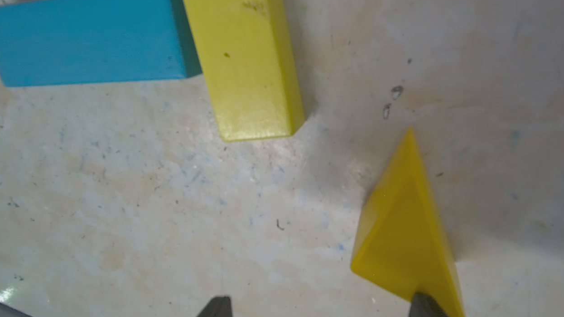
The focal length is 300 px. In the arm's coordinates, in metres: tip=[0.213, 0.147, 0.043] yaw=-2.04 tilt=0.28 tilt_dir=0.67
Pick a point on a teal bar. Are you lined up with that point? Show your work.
Teal bar: pixel (87, 36)
Spot straight below the gripper: (344, 235)
Offset right in the image ≈ -0.090 m
Offset up in the image ≈ 0.072 m
Image right, in the arm's axes = (cos(yaw), sin(yaw)) = (cos(-2.04), sin(-2.04)) = (-0.452, -0.892)
Image up, in the arm's axes = (-sin(yaw), cos(yaw)) = (0.892, -0.452)
Move = offset right × image right + offset up × image up = -0.090 × (-0.452, -0.892) + 0.072 × (0.892, -0.452) = (0.105, 0.048) m
New position = tip + move = (0.213, 0.147) + (0.105, 0.048) = (0.318, 0.195) m
Length of the move = √(0.105² + 0.048²) = 0.115 m
Lined up (within 0.02 m)? 0.115 ≥ 0.02, so no
